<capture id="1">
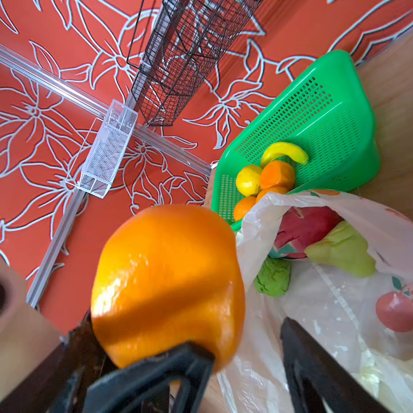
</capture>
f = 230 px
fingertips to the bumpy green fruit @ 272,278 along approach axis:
0.24 m
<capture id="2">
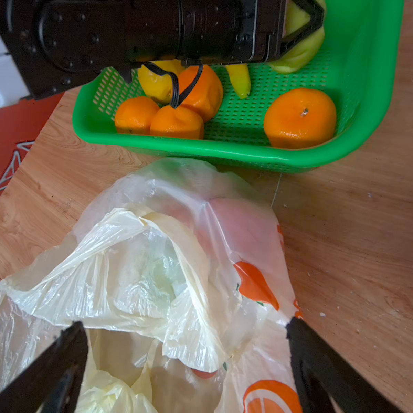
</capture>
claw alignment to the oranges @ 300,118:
0.12 m to the right and 0.05 m up
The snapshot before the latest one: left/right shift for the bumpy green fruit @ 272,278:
0.15 m to the right
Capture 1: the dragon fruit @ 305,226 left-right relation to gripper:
right
